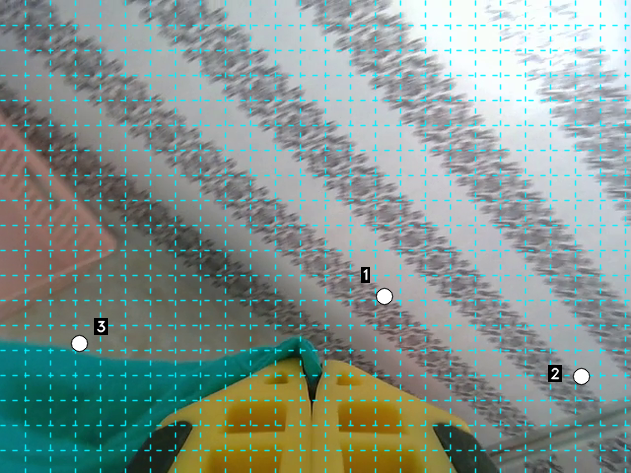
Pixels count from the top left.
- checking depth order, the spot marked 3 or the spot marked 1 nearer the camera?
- That would be the spot marked 3.
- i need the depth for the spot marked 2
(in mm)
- 716 millimeters from the camera.
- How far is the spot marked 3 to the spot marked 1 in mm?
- Estimated: 447 millimeters.
